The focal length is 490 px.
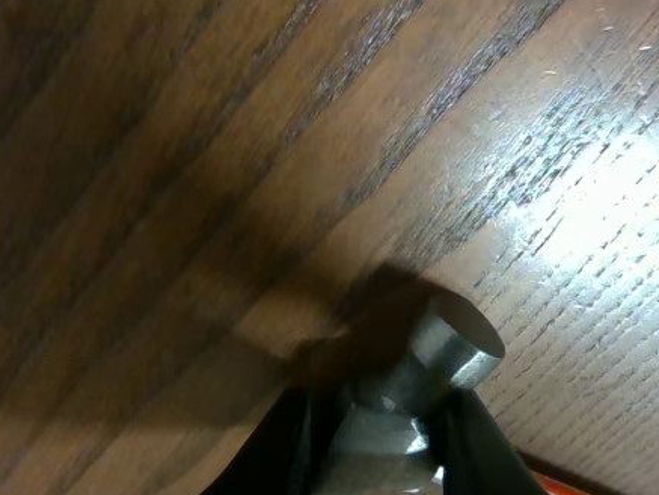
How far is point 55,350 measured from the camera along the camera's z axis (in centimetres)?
9.5

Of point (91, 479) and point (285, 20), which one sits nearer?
point (285, 20)

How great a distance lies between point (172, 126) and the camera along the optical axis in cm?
7.7

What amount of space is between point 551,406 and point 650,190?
5.1 centimetres

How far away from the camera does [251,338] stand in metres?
0.09

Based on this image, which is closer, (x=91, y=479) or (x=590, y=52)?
(x=590, y=52)

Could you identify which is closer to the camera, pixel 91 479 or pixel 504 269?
pixel 504 269

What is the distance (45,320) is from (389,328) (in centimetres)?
6.2

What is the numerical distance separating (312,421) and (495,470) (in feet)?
0.14

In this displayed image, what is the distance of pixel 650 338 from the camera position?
0.10 metres

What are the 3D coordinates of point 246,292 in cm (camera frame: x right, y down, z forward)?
(-1.4, 0.8, 9.0)

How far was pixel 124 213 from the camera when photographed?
0.08 meters

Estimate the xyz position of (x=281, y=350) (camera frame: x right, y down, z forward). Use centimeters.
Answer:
(-0.9, 2.0, 9.6)

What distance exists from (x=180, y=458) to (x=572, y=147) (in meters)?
0.10

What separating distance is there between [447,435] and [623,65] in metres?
0.07

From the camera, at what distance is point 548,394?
0.335 feet

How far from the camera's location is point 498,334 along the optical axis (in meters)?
0.09

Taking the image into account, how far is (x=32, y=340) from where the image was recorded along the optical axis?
94 mm

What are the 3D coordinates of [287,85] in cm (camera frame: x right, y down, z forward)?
(-0.6, -2.4, 7.4)

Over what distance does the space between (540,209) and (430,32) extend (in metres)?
0.04

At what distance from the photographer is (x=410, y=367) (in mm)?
85
